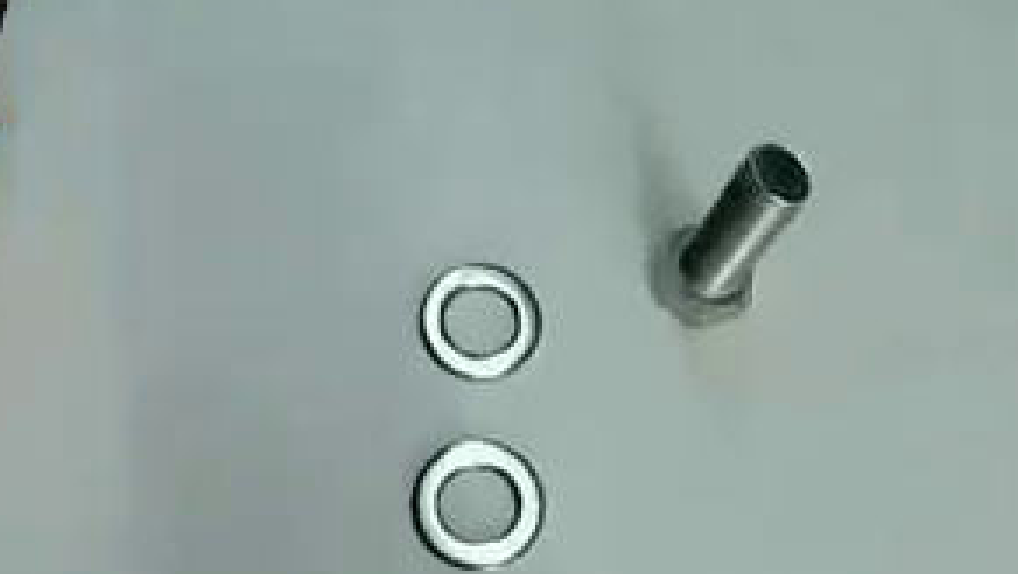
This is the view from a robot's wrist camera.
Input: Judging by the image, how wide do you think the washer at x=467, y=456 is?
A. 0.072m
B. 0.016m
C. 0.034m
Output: C
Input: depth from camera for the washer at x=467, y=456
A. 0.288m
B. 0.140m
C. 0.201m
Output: C
